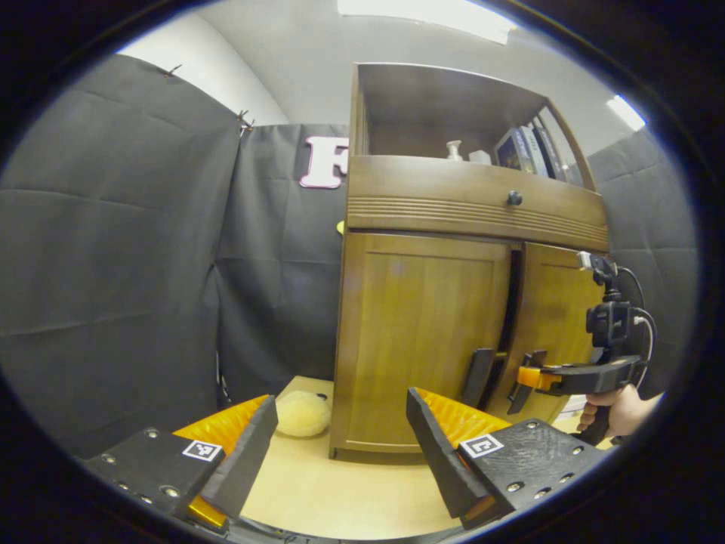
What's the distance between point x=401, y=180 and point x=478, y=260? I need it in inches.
8.0
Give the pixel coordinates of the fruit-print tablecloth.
not visible
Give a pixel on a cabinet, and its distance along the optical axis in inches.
x=458, y=302, 15.3 inches
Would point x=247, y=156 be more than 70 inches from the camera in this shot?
no
